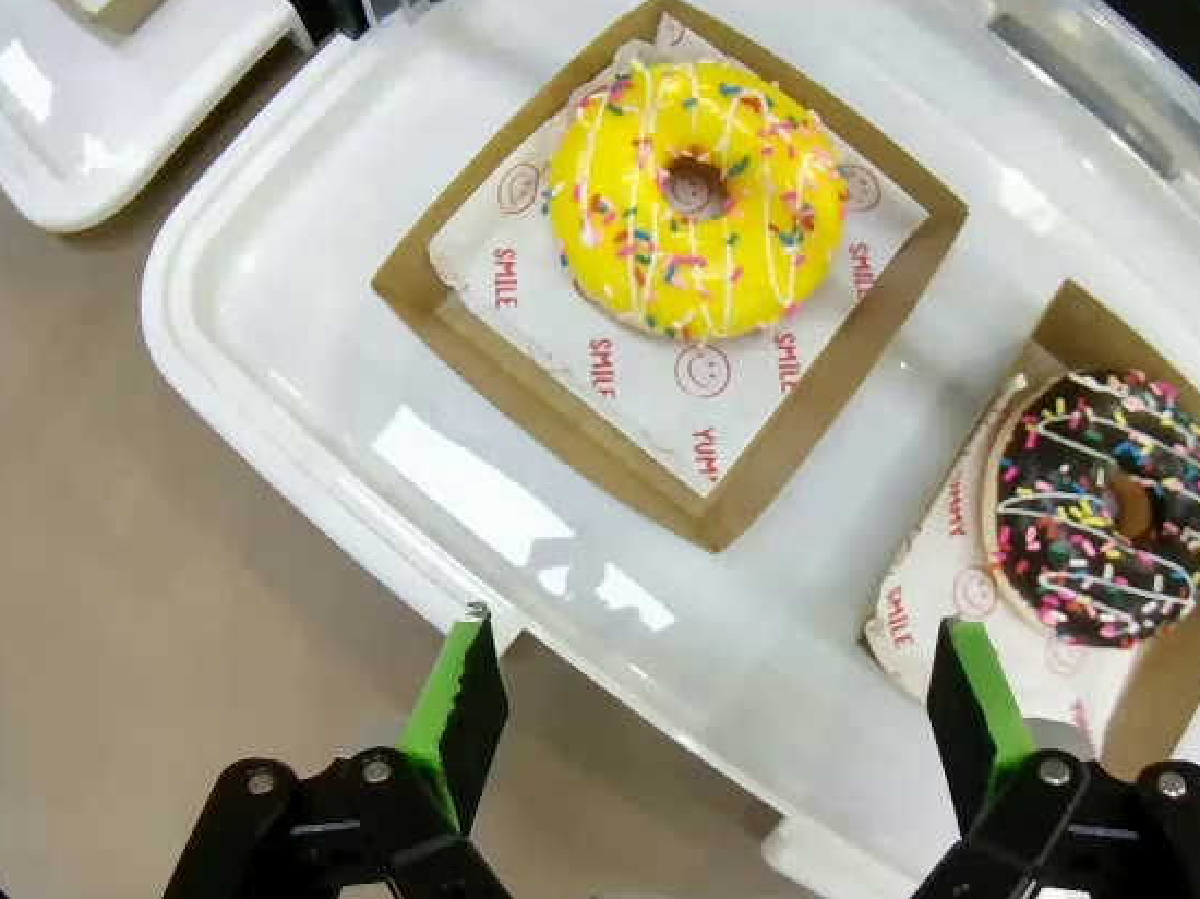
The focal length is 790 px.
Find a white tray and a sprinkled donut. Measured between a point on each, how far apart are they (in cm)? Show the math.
White tray: at (729, 646), depth ≈ 24.0 cm
Sprinkled donut: at (686, 276), depth ≈ 22.4 cm
Offset in the image plane ≈ 11.3 cm
Depth offset = 24.0 - 22.4 = 1.6 cm
Distance = sqrt(offset in the image plane^2 + depth offset^2) = sqrt(11.3^2 + 1.6^2) = 11.4 cm
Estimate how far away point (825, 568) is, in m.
0.247
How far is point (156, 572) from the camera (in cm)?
22.9
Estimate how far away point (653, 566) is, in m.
0.241
